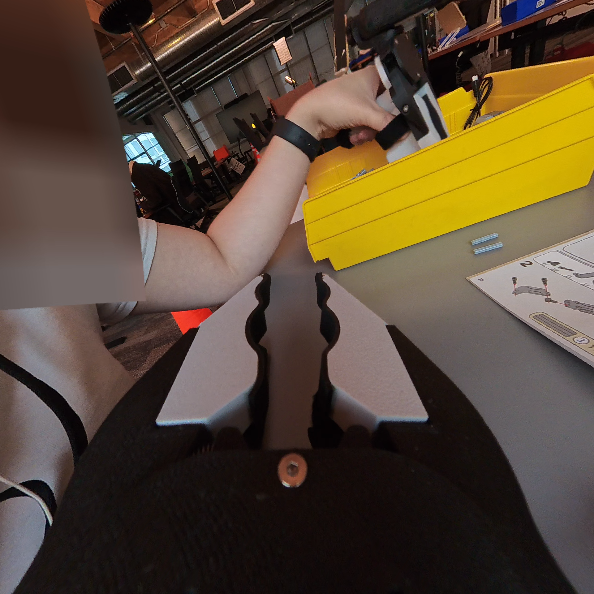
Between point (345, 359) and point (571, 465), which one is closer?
point (345, 359)

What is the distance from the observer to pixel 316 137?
315mm

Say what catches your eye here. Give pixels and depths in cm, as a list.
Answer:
- printed instruction sheet (546, 305): 17.4 cm

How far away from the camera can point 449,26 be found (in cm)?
238.7

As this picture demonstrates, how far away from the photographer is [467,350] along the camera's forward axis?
17.7 cm

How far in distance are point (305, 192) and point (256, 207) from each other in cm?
26.9

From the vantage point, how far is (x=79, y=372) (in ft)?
0.735

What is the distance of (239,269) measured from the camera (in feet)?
1.154

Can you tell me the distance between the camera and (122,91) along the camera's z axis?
499.1 cm

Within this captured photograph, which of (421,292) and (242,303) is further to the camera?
(421,292)

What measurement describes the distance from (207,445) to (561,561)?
148mm

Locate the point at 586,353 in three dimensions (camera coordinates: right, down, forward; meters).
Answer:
(0.160, 0.031, 0.138)

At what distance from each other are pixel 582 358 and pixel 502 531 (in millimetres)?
153

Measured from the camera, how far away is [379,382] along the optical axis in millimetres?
73

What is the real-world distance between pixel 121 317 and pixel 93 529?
337 mm

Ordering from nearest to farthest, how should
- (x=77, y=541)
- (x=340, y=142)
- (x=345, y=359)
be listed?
(x=77, y=541), (x=345, y=359), (x=340, y=142)

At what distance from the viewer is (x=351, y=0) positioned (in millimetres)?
1445

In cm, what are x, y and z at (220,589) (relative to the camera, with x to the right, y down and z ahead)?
(-1.1, 4.4, 3.7)
